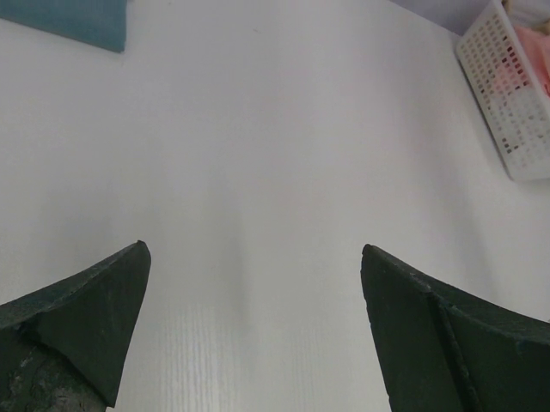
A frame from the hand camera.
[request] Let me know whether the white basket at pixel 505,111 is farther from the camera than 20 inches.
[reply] yes
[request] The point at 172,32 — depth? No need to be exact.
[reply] about 39 centimeters
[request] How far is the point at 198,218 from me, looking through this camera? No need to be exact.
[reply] about 33 centimeters
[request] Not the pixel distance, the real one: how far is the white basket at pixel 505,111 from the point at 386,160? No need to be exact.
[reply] about 28 centimeters
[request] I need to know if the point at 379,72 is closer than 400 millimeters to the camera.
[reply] no
